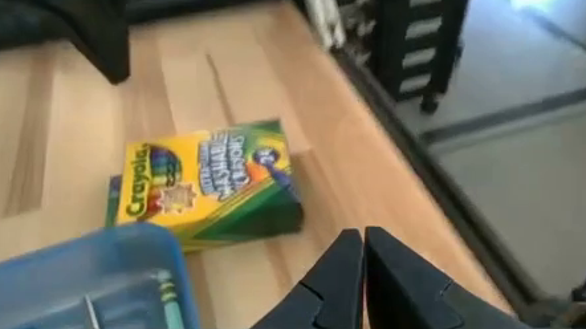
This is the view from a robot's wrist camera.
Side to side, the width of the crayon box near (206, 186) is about 97 millimeters.
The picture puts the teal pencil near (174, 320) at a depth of 203 millimeters.
